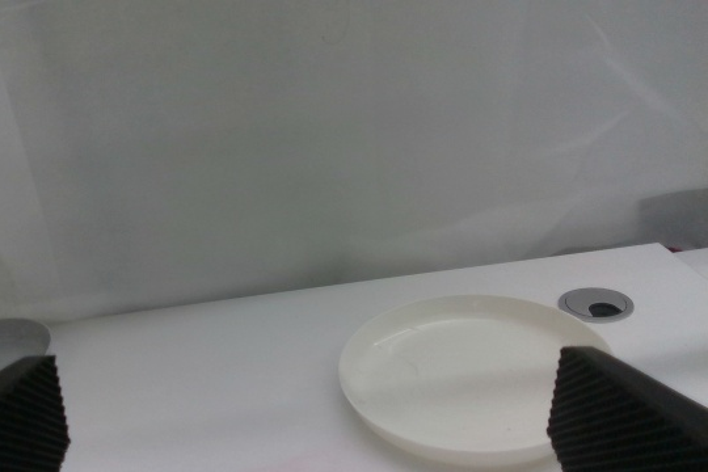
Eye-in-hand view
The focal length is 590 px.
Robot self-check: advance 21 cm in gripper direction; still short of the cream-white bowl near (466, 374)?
yes
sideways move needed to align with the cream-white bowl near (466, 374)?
In the left-right direction, the cream-white bowl near (466, 374) is displaced from the claw by 12.0 cm right.
